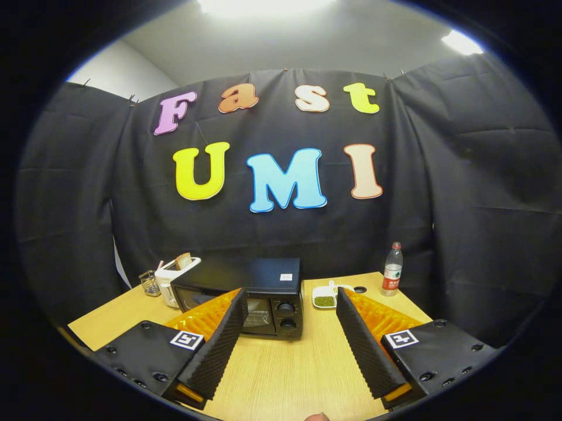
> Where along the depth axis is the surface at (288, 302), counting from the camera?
Somewhere near 0.349m.
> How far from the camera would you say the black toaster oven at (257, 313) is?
I'd say 0.356m.
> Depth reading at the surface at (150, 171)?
Maybe 0.869m.
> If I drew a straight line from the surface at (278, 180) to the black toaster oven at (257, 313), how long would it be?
Around 0.648m.
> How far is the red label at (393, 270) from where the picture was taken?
About 0.495m from the camera.
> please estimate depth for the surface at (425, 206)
Close to 0.689m.
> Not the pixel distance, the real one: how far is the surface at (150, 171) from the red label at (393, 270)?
Somewhere around 1.271m.
